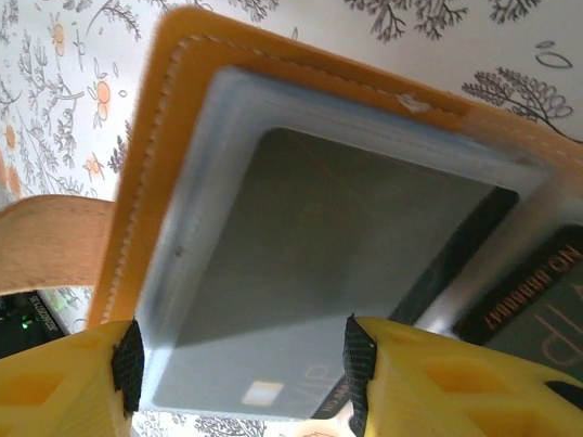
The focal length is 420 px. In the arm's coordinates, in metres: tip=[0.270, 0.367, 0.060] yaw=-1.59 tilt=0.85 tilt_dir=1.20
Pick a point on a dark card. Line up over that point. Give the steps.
Dark card: at (540, 296)
Spot straight below the gripper: (247, 336)
Offset right in the image: about 0.046 m
Offset up in the image: about 0.013 m
Image right, in the arm's axes = (cos(yaw), sin(yaw)) = (cos(-1.59), sin(-1.59)) = (-0.019, -1.000)
Image up, in the arm's axes = (-sin(yaw), cos(yaw)) = (1.000, -0.019)
Move = offset right * image right + offset up * image up = 0.046 * (-0.019, -1.000) + 0.013 * (1.000, -0.019) = (0.012, -0.046) m
Target = tip + move = (0.270, 0.367) + (0.012, -0.046) = (0.282, 0.321) m
Distance to move = sqrt(0.012^2 + (-0.046)^2) = 0.048 m
Already lined up (within 0.02 m)? 0.048 >= 0.02, so no
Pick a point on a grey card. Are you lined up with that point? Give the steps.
Grey card: at (301, 253)
Spot straight below the gripper: (247, 336)
Offset right in the image: about 0.013 m
Offset up in the image: about 0.022 m
Image right, in the arm's axes = (cos(yaw), sin(yaw)) = (cos(-1.59), sin(-1.59)) = (-0.019, -1.000)
Image up, in the arm's axes = (-sin(yaw), cos(yaw)) = (1.000, -0.019)
Move = offset right * image right + offset up * image up = 0.013 * (-0.019, -1.000) + 0.022 * (1.000, -0.019) = (0.022, -0.013) m
Target = tip + move = (0.270, 0.367) + (0.022, -0.013) = (0.292, 0.354) m
Distance to move = sqrt(0.022^2 + (-0.013)^2) = 0.026 m
Lined up (within 0.02 m)? 0.026 >= 0.02, so no
